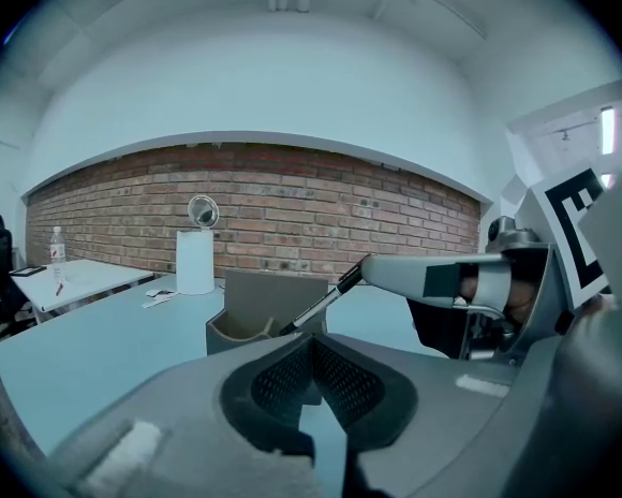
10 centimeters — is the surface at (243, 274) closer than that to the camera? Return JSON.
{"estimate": false}
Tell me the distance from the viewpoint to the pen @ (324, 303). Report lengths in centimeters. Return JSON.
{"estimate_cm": 15.5}
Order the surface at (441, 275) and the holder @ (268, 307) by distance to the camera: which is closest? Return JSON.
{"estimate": "surface at (441, 275)"}
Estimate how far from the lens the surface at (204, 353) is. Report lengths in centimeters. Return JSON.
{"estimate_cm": 22.1}
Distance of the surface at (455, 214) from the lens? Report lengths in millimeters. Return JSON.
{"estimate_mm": 893}
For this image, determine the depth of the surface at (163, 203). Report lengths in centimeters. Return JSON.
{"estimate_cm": 63.7}
